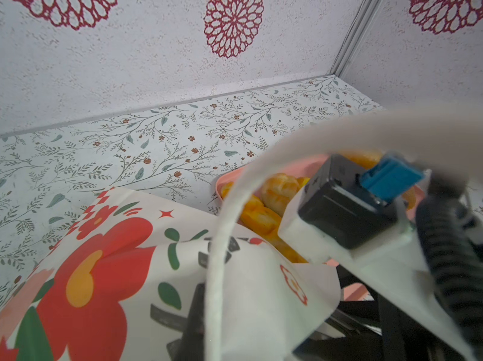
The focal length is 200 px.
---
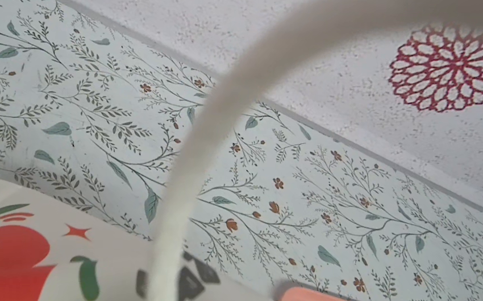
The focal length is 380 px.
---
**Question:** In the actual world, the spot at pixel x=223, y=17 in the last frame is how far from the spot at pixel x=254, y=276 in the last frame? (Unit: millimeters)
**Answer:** roughly 348 mm

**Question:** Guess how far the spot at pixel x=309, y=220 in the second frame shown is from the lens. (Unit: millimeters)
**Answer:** roughly 525 mm

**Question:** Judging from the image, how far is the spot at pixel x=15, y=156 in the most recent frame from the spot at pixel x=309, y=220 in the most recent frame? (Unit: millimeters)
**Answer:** roughly 362 mm

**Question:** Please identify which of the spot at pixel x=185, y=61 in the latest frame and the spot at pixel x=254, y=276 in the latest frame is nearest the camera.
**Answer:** the spot at pixel x=254, y=276 in the latest frame

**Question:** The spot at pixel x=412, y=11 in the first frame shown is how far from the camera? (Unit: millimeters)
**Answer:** roughly 644 mm

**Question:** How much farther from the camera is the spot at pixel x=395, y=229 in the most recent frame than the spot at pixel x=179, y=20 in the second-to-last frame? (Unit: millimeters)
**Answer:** 154 mm

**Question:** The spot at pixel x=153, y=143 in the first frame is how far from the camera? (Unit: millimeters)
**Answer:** roughly 439 mm

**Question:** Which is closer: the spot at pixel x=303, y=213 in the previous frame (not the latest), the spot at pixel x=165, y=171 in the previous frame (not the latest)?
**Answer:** the spot at pixel x=303, y=213 in the previous frame (not the latest)

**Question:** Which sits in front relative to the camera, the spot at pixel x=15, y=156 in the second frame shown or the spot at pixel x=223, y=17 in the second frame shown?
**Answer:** the spot at pixel x=15, y=156 in the second frame shown

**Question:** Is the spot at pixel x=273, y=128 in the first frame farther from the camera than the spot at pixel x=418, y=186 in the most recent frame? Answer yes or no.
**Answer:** no

